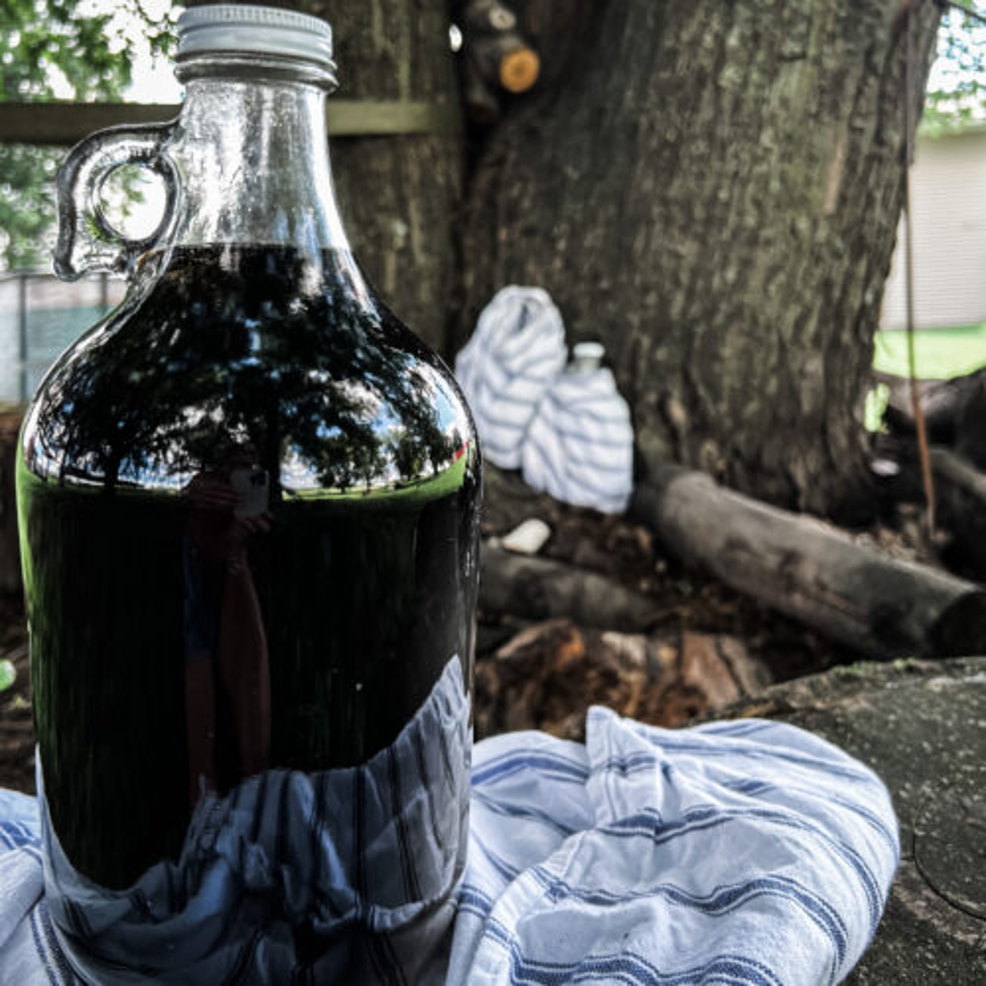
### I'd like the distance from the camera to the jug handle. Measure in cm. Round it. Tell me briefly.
The depth is 43 cm.

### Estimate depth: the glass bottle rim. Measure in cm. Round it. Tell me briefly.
It's roughly 40 cm from the lens.

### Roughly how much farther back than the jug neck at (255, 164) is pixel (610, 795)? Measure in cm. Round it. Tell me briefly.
12 cm more distance.

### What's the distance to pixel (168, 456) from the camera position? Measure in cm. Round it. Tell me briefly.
39 cm.

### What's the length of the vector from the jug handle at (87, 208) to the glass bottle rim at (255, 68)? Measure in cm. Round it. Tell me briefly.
They're about 7 cm apart.

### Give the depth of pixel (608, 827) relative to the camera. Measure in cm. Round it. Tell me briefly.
It's roughly 52 cm from the lens.

